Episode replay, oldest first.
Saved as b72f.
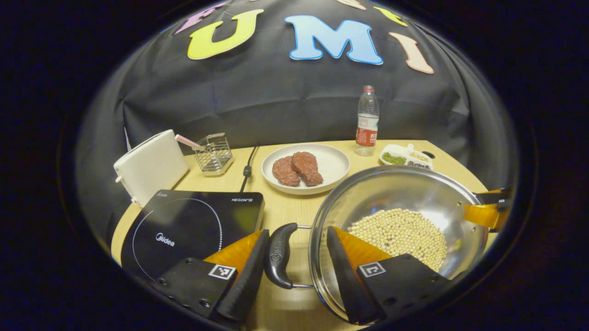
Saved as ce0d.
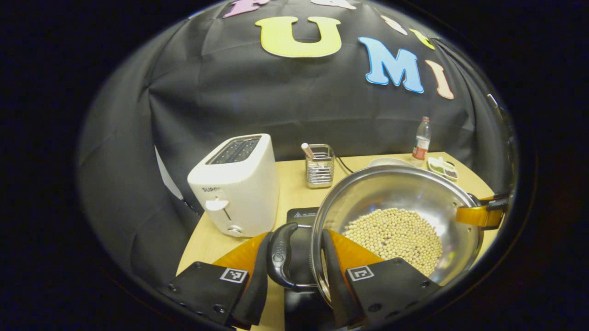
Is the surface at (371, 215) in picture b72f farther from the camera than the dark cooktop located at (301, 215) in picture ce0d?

Nope

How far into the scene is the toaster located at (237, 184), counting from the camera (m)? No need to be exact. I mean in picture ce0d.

0.18 m

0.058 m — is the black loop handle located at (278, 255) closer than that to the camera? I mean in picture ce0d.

Nope

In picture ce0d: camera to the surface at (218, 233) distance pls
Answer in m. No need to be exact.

0.27 m

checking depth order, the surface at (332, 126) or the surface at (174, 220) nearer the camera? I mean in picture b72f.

The surface at (174, 220)

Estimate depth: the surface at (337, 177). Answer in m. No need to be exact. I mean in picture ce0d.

0.46 m

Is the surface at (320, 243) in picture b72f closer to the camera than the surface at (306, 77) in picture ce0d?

Yep

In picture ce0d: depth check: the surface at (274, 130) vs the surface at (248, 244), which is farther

The surface at (274, 130)

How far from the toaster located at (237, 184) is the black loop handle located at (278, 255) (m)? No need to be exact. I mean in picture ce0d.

0.12 m

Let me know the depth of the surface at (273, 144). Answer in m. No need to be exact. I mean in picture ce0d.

0.55 m

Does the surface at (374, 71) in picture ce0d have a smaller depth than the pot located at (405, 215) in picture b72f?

Nope

